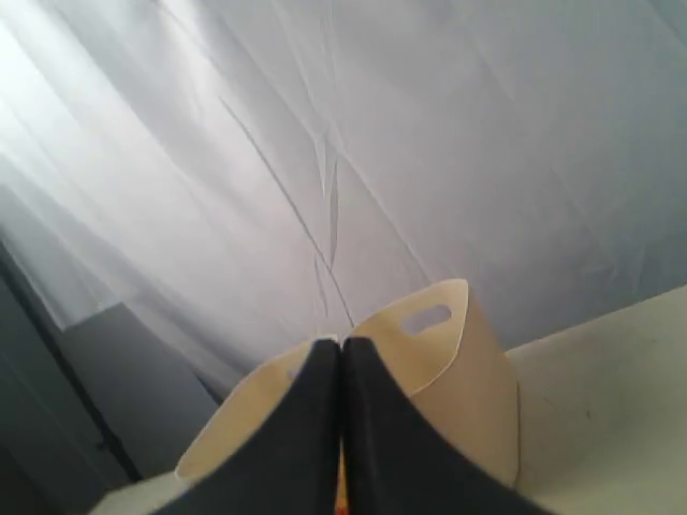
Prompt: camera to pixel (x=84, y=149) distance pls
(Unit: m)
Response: 0.968 m

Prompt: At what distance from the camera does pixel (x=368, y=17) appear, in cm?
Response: 73.3 cm

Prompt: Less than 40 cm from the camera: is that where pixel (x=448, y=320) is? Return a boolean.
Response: False

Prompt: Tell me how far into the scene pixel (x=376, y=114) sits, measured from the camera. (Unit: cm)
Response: 77.8 cm

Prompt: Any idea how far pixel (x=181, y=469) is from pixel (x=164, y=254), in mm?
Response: 502 mm

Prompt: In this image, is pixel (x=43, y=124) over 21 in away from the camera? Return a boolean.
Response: True

